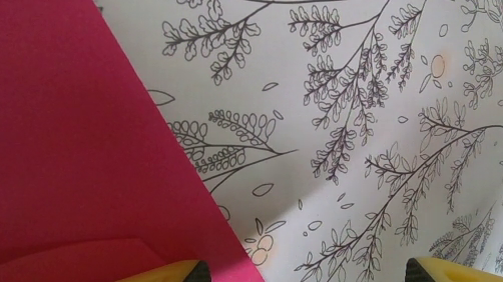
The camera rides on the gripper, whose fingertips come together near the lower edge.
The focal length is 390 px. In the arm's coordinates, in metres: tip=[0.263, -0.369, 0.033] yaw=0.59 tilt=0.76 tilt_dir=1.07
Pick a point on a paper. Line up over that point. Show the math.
Paper: pixel (329, 17)
Where the gripper would land: (265, 251)
Offset right in the picture ≈ 0.023 m
Offset up in the picture ≈ 0.064 m
Picture right, in the arm's axes = (cos(yaw), sin(yaw)) = (cos(0.59), sin(0.59)) = (0.831, 0.556)
Picture up, in the arm's axes = (-sin(yaw), cos(yaw)) = (-0.556, 0.831)
Move = offset right × picture right + offset up × picture up = 0.023 × (0.831, 0.556) + 0.064 × (-0.556, 0.831) = (-0.016, 0.066) m
Target = tip + move = (0.263, -0.369) + (-0.016, 0.066) = (0.247, -0.303) m
Length of the move = √((-0.016)² + 0.066²) = 0.068 m
Already lined up (within 0.02 m)? 0.068 ≥ 0.02, so no
